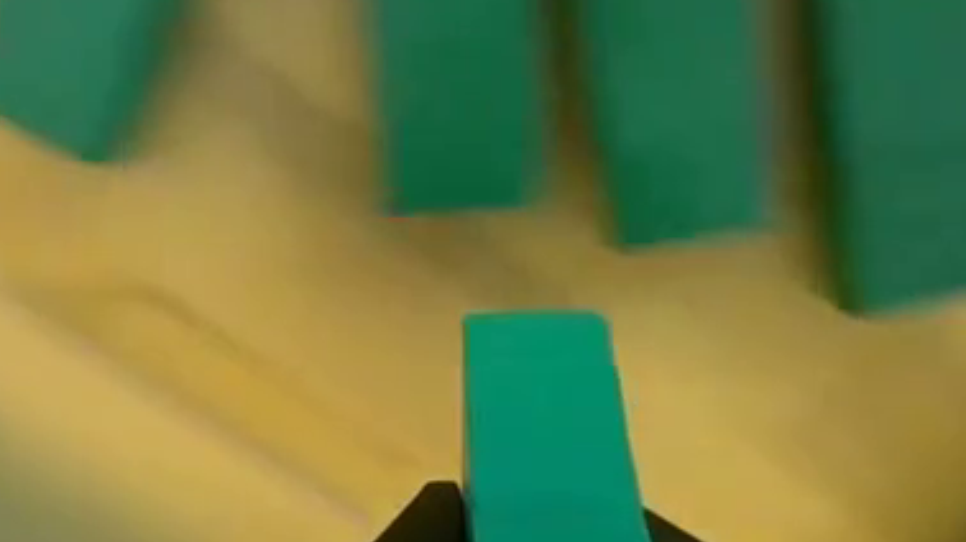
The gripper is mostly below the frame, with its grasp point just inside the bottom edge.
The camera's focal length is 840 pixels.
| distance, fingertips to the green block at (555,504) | 3.6 cm. |
